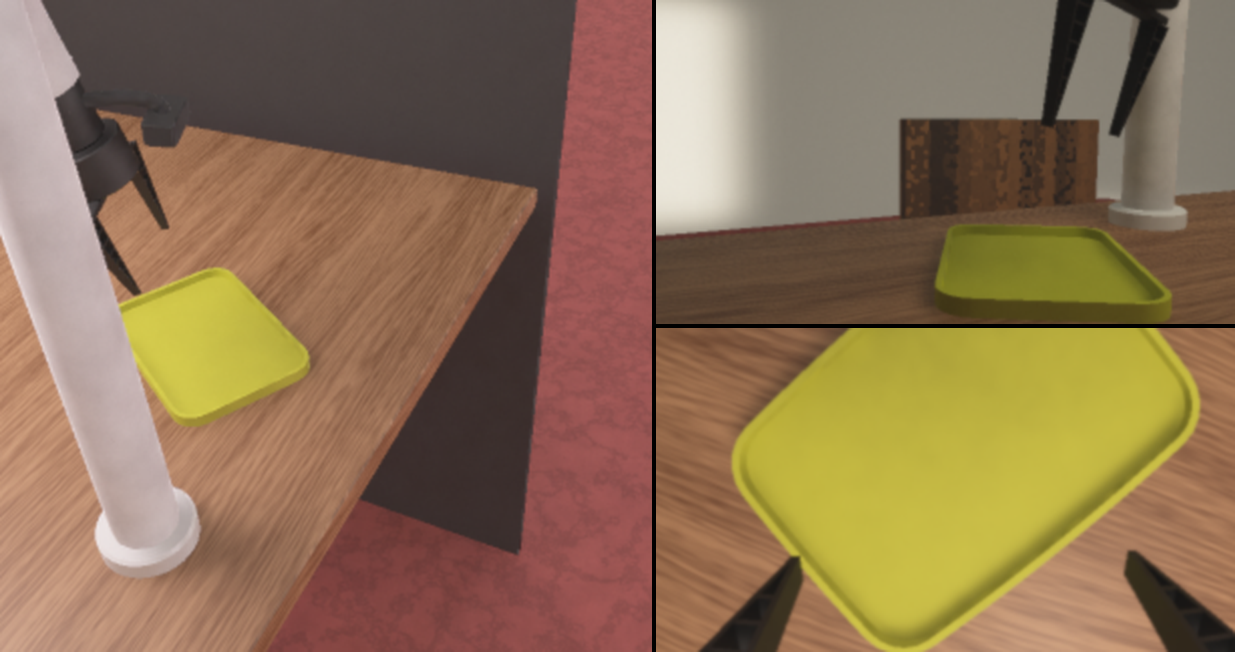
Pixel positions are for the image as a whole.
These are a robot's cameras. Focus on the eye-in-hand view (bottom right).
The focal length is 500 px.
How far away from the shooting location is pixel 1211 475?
25.7 cm

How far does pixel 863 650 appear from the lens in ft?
0.94

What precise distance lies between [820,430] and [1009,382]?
0.346ft

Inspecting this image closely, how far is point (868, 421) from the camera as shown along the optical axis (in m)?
0.26

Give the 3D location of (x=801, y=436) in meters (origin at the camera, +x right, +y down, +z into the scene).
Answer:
(-0.080, -0.029, 0.265)

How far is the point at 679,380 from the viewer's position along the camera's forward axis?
0.27m

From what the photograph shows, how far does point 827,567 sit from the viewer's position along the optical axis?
0.28 m

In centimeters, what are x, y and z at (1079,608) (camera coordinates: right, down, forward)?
(7.7, 6.9, 27.4)

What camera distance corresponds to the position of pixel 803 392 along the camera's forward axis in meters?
0.26

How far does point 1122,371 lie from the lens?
0.25 meters

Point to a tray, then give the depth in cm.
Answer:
[966, 430], 25.9 cm

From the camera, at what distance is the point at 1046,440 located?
0.845 ft
